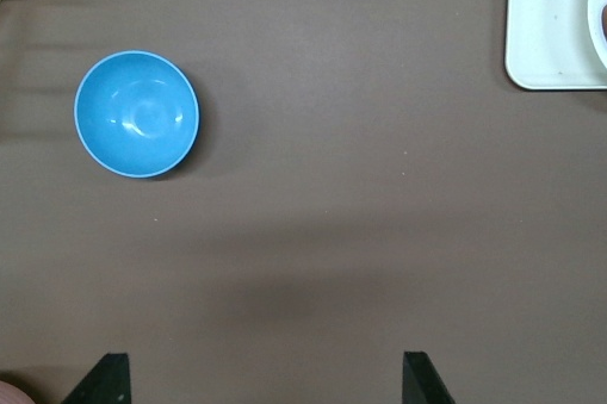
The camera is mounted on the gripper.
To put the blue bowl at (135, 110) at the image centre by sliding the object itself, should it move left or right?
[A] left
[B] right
B
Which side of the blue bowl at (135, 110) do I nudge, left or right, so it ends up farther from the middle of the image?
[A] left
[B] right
B
